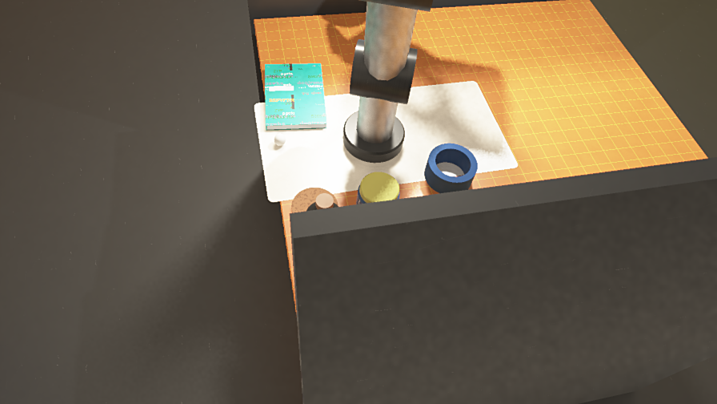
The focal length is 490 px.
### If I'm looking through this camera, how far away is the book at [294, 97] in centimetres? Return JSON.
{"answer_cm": 116.1}

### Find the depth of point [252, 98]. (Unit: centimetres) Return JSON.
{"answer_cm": 212.4}

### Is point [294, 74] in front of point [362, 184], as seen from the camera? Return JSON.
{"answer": false}

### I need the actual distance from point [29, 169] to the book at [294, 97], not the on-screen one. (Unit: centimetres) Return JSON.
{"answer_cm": 127.2}

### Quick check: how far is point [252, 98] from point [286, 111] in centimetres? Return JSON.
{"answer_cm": 105.8}

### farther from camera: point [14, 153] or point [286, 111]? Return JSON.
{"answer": "point [14, 153]"}

